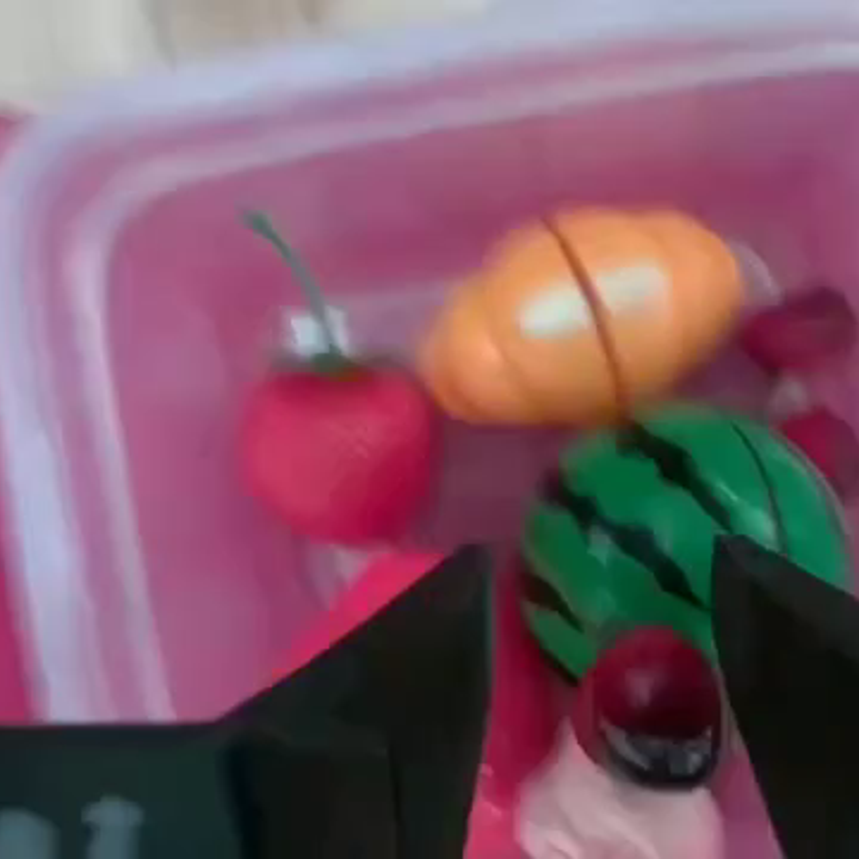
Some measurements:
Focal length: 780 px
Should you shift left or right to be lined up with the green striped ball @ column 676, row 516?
Right
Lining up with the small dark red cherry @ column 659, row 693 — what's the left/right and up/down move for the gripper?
Right: 0.4 in, down: 0.8 in
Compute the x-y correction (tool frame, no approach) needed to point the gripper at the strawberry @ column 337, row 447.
Left: 1.8 in, up: 0.1 in
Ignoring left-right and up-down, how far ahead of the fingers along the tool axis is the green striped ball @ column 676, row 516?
0.6 in
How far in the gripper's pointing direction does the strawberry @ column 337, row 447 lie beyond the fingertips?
1.6 in
